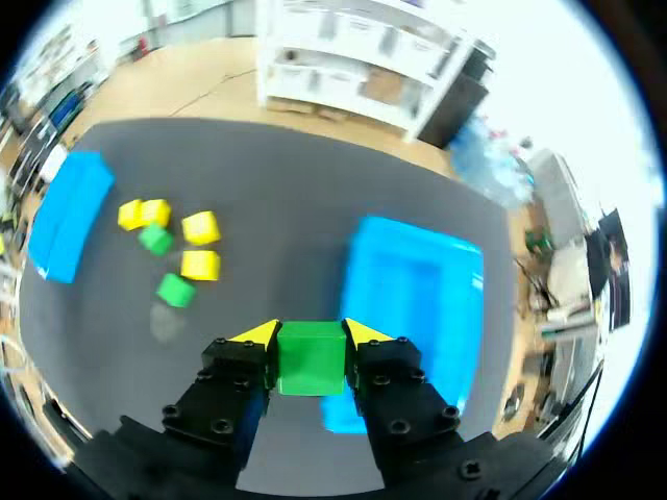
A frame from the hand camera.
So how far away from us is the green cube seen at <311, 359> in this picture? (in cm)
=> 10.5
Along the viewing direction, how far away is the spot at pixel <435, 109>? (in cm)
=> 113.5
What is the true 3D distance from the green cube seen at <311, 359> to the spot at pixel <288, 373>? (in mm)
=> 15
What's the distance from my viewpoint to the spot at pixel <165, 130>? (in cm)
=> 31.7
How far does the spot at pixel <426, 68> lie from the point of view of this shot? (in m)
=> 0.852
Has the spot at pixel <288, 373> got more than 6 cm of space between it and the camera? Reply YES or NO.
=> YES
